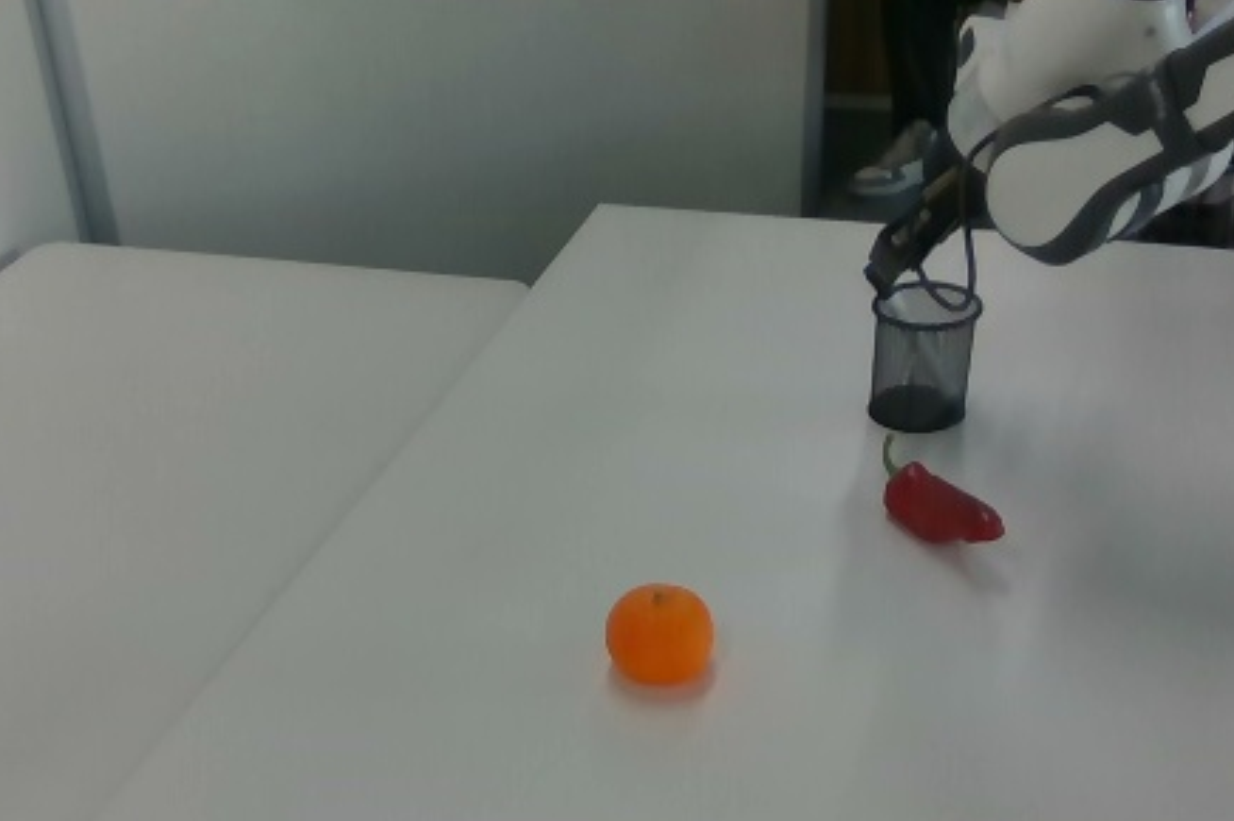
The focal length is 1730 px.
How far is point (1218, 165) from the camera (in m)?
1.16
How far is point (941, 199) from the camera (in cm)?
131.0
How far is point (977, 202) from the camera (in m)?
1.30
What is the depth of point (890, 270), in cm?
137.0
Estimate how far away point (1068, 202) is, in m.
1.10
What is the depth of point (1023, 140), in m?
1.11
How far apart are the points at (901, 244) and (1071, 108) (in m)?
0.23
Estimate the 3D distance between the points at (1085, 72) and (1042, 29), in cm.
4.0
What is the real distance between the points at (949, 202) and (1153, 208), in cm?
19.8
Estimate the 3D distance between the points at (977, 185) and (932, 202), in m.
0.04
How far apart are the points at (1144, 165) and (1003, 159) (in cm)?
10.0
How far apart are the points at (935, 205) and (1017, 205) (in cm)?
20.0
